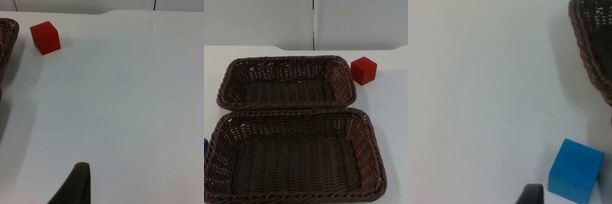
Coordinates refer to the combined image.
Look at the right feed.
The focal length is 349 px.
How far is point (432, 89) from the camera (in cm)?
48.7
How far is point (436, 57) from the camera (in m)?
0.52
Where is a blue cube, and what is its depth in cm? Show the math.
Pixel: (576, 171)
Edge pixels: (564, 198), (585, 145)
Size in pixels = √((585 − 564)² + (198 − 145)²) = 57 px
Real size ≈ 6.6 cm
Distance = focal length × real size / size in pixels = 349 × 6.6 / 57 = 40.4 cm
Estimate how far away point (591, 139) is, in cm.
45.4
